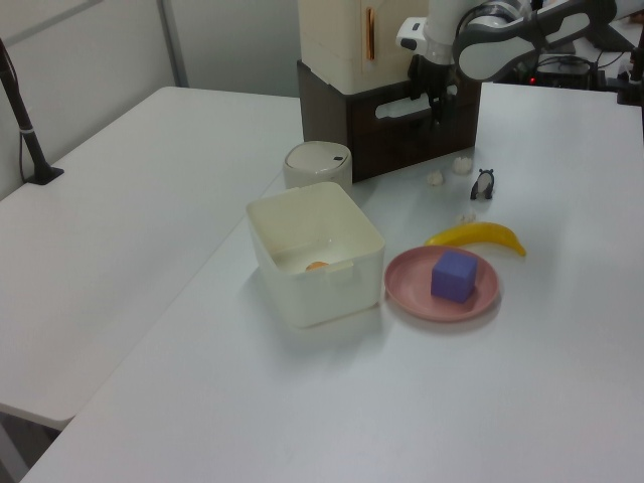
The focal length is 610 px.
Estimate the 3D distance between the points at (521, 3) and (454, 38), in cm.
12.5
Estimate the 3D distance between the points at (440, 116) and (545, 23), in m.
0.33
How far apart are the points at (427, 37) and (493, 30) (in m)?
0.17
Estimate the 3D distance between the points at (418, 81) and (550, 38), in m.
0.36
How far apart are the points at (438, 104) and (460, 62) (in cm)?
22.0
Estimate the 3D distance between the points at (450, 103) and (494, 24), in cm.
23.4
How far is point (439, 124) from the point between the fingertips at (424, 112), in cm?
5.8
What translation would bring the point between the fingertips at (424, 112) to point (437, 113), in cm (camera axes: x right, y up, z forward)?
1.5, -1.7, -6.9
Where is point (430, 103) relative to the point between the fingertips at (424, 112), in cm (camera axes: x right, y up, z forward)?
0.0, 0.3, -7.3
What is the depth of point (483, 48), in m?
0.98
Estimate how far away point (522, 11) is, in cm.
102.7
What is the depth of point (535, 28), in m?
0.94
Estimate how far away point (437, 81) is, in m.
1.19
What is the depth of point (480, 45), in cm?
98.5
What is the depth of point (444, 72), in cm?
117.5
